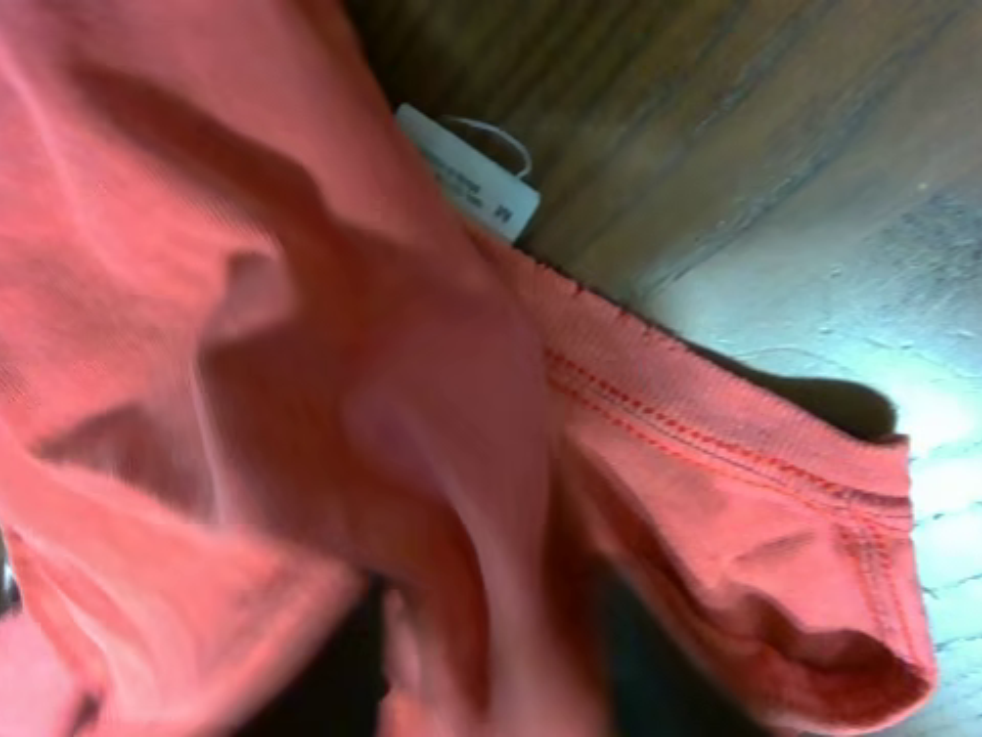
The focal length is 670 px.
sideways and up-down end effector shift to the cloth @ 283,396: Left by 0.03 m, up by 0.02 m
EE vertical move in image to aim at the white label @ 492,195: Up
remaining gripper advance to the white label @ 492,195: 0.06 m
